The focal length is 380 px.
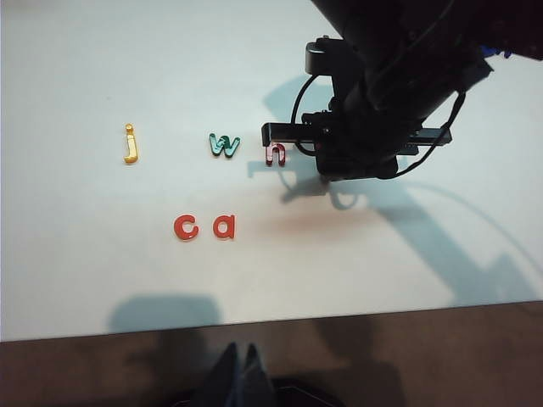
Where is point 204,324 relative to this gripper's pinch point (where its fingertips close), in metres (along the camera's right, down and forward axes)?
(-0.060, 0.073, 0.261)

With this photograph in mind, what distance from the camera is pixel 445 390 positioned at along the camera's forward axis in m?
1.028

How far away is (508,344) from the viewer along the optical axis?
3.575 feet

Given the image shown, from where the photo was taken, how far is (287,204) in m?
0.407

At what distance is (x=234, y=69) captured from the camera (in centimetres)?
45.4

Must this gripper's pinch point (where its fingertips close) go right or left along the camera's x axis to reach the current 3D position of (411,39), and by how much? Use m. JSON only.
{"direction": "right", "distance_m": 0.078}

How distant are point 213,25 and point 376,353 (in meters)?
0.896

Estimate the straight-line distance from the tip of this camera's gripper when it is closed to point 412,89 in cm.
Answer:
18.7

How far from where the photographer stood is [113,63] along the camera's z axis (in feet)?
1.418

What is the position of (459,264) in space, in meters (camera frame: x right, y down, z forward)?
(0.193, 0.065, 0.414)

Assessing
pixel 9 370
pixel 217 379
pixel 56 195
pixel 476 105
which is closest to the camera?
pixel 217 379

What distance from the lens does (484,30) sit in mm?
166

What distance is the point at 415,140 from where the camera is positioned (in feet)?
1.104

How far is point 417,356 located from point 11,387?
0.999 metres

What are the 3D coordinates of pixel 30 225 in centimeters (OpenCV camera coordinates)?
(-23.2, 1.9, 36.2)

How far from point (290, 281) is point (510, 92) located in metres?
0.390

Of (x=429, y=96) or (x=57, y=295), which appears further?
(x=57, y=295)

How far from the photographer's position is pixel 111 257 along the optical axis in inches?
14.29

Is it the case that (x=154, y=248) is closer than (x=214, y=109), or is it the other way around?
(x=154, y=248)

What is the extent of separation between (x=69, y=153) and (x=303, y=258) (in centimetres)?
25.9

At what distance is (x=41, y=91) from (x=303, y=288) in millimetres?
342

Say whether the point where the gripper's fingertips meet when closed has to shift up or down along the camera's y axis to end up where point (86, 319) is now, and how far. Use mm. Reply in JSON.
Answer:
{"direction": "down", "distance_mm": 64}

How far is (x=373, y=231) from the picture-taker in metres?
0.412

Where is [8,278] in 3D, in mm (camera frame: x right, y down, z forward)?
(-241, 66, 344)

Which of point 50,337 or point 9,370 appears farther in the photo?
point 9,370

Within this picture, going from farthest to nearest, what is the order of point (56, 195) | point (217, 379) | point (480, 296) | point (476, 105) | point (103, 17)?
point (476, 105), point (103, 17), point (480, 296), point (56, 195), point (217, 379)

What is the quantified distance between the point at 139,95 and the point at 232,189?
0.148 metres
